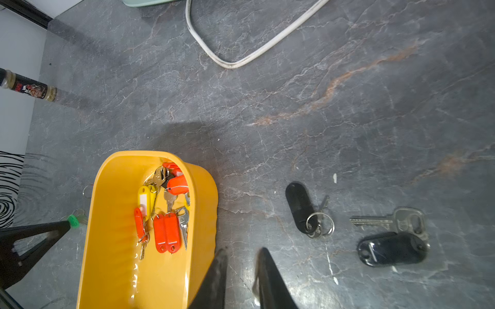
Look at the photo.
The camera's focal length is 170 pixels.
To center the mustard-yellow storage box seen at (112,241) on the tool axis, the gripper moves 7.1 inches left and 4.7 inches down.
